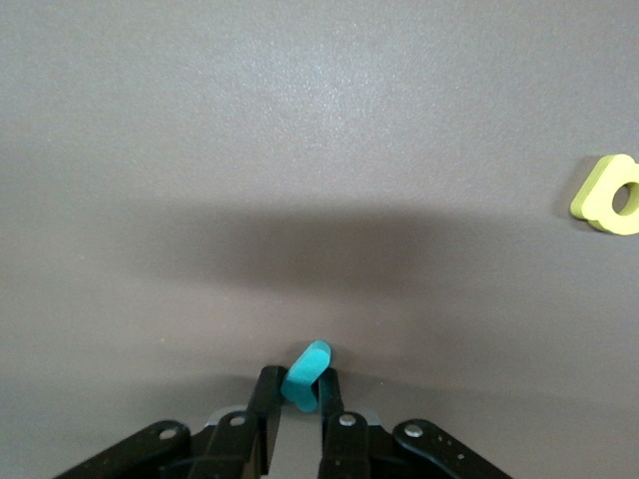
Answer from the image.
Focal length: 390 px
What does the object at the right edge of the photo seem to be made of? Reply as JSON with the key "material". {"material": "foam"}
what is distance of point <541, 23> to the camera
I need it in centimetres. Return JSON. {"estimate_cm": 12.7}
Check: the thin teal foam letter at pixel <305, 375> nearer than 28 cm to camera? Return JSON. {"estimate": true}
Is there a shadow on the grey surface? Yes, there is.
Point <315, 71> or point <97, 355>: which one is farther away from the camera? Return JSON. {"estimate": "point <97, 355>"}
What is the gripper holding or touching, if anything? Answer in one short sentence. The gripper is holding a small teal piece that looks like foam between its fingers.
